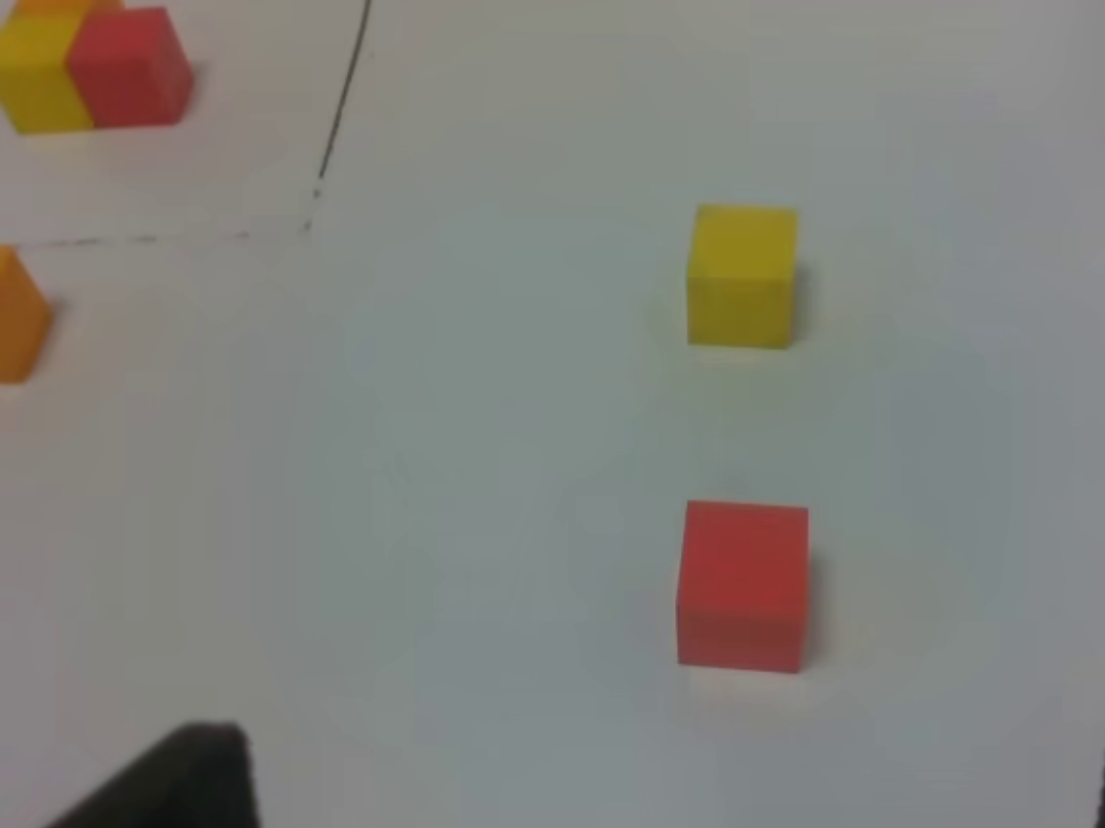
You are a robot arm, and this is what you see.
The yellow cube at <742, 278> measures 0.041 metres across.
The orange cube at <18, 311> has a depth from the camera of 0.486 metres.
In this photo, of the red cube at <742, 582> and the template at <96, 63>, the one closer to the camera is the red cube.
